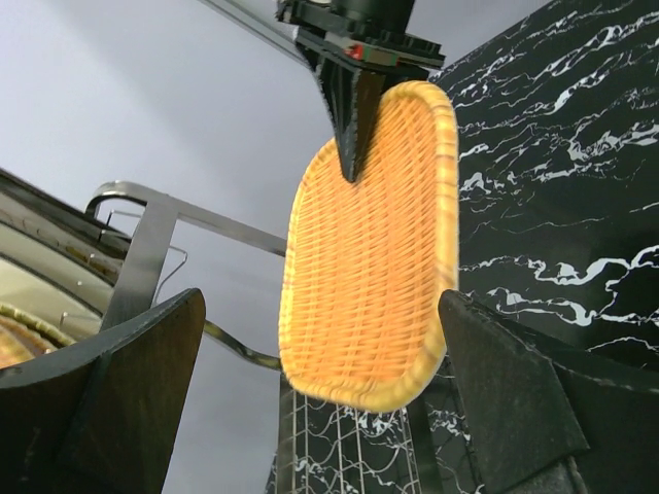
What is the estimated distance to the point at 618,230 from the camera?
1.193 feet

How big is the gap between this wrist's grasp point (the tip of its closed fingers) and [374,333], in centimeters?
10.8

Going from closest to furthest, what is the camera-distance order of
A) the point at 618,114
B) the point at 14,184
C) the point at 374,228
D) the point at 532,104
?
the point at 374,228
the point at 14,184
the point at 618,114
the point at 532,104

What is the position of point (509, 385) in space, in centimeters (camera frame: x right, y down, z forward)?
(4.3, 3.2, 9.6)

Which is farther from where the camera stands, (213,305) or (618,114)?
(213,305)

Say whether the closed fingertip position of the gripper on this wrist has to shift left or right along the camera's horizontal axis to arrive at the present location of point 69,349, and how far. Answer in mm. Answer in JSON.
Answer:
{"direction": "left", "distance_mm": 57}

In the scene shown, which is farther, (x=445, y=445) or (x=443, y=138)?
(x=445, y=445)

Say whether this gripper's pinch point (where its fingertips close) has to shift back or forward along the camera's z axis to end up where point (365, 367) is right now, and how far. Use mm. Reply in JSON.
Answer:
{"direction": "forward", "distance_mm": 91}

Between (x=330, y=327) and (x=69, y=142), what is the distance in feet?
1.903

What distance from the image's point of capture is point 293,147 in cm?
82.1

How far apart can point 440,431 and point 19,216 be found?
1.523ft

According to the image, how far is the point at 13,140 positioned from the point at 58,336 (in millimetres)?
461

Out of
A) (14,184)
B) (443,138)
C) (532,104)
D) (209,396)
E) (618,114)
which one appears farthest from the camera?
(209,396)

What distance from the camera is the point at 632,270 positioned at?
0.342 metres

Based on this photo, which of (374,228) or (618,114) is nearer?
(374,228)

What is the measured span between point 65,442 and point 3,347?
0.874 ft

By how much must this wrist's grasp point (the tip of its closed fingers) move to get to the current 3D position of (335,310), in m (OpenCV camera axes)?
(0.005, 0.024, 0.146)

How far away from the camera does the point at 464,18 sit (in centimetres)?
62.8

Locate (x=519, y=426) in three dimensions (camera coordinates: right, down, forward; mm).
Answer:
(43, 40, 91)

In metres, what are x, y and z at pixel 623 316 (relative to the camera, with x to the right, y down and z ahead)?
(0.248, 0.056, 0.336)

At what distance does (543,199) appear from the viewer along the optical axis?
445 mm

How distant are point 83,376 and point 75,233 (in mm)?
324

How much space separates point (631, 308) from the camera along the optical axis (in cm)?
33.3

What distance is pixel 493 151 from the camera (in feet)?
1.767

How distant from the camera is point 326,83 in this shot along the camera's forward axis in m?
0.294

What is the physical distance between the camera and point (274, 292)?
77.2 centimetres

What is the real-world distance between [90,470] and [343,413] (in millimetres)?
582
